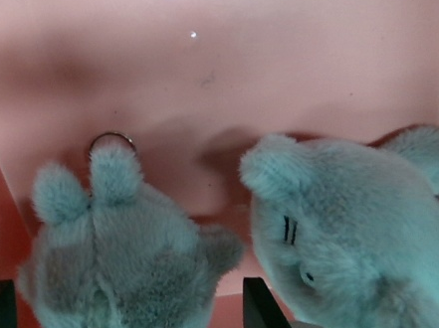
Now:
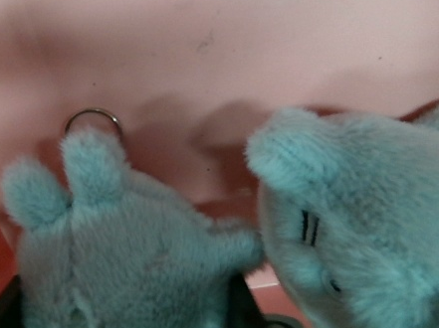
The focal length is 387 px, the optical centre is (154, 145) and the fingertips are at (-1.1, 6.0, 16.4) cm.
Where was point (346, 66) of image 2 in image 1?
[324, 100]
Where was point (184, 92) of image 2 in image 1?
[190, 120]
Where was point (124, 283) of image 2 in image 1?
[139, 270]
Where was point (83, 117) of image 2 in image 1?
[104, 138]
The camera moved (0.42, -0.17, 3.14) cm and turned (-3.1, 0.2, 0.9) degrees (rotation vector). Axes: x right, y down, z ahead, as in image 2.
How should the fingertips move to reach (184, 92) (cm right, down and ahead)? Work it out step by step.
Match in image 1: (190, 120)
Lens distortion: small
With the camera's turn undone = (190, 120) rotated by (3.1, -0.2, -0.9) degrees = (188, 98)
Parallax in y = 98 - 92 = 6 px, too small to triangulate
Depth by eye: about 15.3 cm
Right of the camera = (x - centre x) * depth / focal length = (184 - 154) * 15.3 / 387 = 1.2 cm
Down from the camera = (y - centre y) * depth / focal length = (92 - 145) * 15.3 / 387 = -2.1 cm
From the fingertips = (right, down, depth) - fingertips = (1.2, -2.1, 15.3) - (-1.1, 6.0, 16.4) = (2.3, -8.1, -1.1) cm
Between the fingers? no
